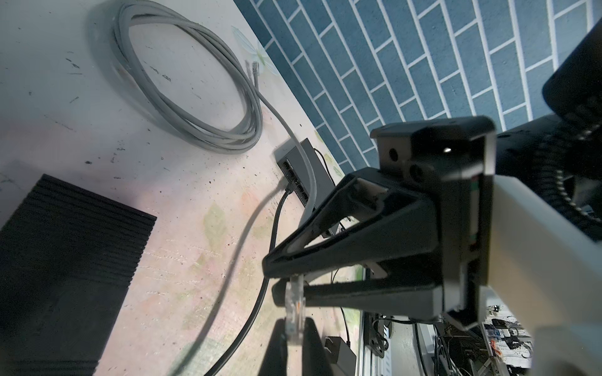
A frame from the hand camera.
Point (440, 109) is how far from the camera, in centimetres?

48.3 centimetres

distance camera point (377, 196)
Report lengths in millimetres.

107 millimetres

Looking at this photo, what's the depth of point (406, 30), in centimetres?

41.7 centimetres

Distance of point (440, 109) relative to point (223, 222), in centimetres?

53.2 centimetres

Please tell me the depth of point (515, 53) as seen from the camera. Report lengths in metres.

0.395 metres

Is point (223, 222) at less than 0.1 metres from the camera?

No

